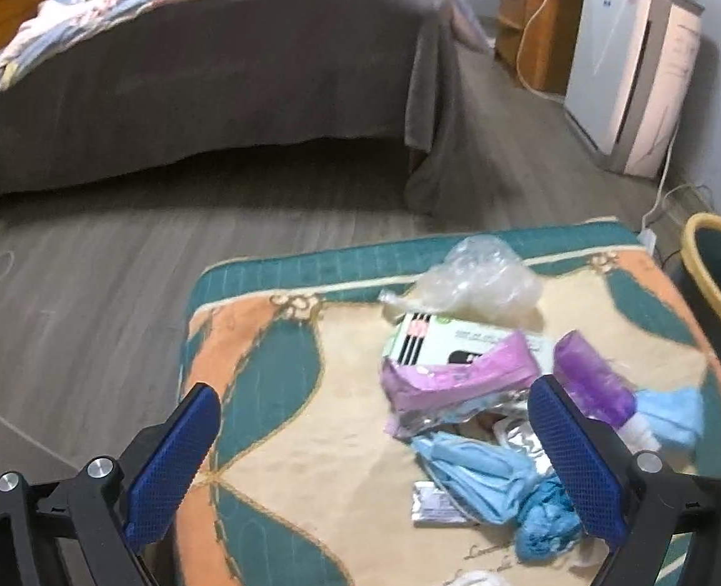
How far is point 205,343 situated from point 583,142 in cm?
122.3

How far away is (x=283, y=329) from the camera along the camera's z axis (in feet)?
1.086

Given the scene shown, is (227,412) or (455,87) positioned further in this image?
(455,87)

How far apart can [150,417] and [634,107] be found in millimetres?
1309

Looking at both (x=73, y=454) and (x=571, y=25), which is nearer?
(x=73, y=454)

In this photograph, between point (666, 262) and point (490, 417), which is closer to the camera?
point (490, 417)

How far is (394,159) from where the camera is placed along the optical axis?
0.943m

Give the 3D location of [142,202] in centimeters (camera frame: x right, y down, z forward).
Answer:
(-57.2, -22.7, 86.9)

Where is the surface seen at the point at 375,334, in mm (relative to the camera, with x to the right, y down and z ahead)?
(12, 36, 328)

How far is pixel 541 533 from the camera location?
0.626 ft

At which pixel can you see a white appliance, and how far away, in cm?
(632,77), 70.8 cm

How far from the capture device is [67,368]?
0.558 meters

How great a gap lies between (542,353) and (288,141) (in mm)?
671

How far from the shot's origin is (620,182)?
35.22 inches

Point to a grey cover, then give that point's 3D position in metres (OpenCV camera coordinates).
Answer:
[201,70], at (-0.334, -0.451, 0.649)

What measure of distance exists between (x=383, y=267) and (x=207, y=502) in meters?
0.258

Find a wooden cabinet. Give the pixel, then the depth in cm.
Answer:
[538, 33], 116.0 cm

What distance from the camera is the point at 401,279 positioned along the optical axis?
0.358 meters

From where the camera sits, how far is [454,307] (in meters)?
0.313

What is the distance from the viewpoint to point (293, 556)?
8.29 inches
